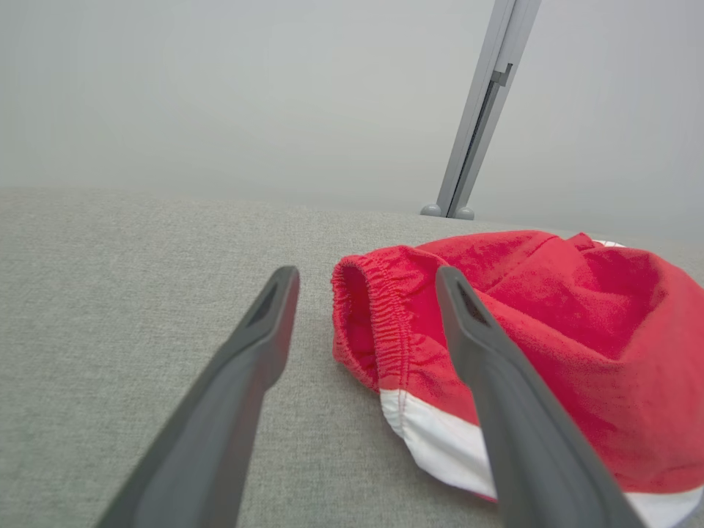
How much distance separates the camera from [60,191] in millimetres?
365

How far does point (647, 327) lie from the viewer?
13.7cm

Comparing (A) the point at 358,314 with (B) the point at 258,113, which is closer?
(A) the point at 358,314

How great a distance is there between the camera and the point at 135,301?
235mm

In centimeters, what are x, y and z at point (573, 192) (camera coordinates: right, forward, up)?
(44.4, 68.0, 14.4)

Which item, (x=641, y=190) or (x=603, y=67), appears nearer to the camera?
(x=603, y=67)

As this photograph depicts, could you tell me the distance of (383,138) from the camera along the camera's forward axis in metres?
0.616

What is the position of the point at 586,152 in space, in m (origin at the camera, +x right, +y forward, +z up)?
(0.441, 0.631, 0.210)

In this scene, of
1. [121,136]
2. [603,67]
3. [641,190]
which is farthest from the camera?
[641,190]

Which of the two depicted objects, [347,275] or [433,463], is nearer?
[433,463]

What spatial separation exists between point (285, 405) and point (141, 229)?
0.213 meters

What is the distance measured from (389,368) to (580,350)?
80 millimetres

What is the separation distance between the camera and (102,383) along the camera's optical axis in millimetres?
188

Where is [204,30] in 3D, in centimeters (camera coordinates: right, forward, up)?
(-21.6, 52.1, 34.3)

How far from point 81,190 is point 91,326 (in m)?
0.226

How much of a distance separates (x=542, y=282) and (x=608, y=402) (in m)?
0.061

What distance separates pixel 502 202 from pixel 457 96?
0.235m

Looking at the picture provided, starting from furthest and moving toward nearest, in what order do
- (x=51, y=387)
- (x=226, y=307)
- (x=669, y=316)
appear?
(x=226, y=307), (x=51, y=387), (x=669, y=316)

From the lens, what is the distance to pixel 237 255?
0.288 m

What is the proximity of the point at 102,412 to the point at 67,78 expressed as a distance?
0.620m

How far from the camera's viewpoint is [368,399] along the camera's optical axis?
193mm

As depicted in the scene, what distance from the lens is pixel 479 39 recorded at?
52.1 centimetres

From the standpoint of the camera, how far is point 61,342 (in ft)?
0.672
